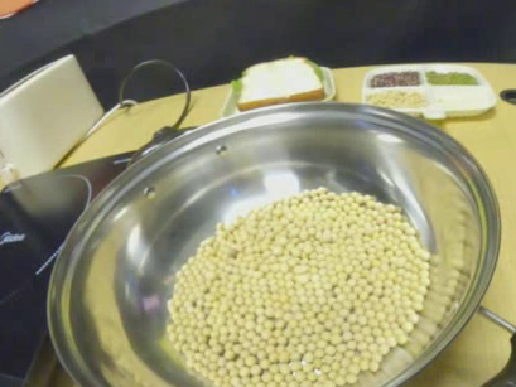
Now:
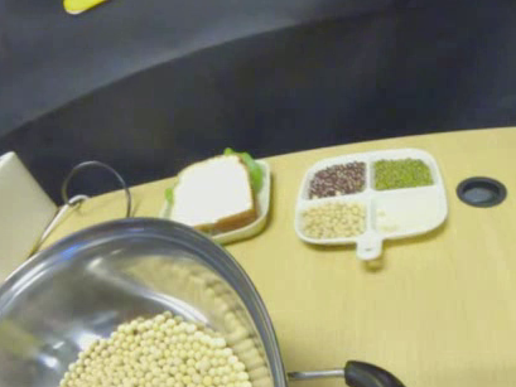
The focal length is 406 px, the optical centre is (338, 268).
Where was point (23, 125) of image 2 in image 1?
[81, 38]
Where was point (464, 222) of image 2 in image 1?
[510, 113]
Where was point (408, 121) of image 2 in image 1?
[449, 56]
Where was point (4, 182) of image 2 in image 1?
[62, 75]
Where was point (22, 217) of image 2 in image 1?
[73, 110]
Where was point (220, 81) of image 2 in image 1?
[283, 8]
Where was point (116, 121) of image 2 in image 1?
[177, 38]
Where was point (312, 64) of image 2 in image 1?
[369, 2]
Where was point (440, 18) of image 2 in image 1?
out of view
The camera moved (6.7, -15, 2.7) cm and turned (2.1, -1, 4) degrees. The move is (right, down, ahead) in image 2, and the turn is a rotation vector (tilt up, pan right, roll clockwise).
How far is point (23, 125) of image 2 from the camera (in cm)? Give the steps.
Match in image 1: (81, 38)
Lens distortion: too large to triangulate
Estimated depth ≈ 55.4 cm
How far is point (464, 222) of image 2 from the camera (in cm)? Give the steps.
Match in image 1: (510, 113)
Lens distortion: too large to triangulate
Estimated depth ≈ 39.0 cm
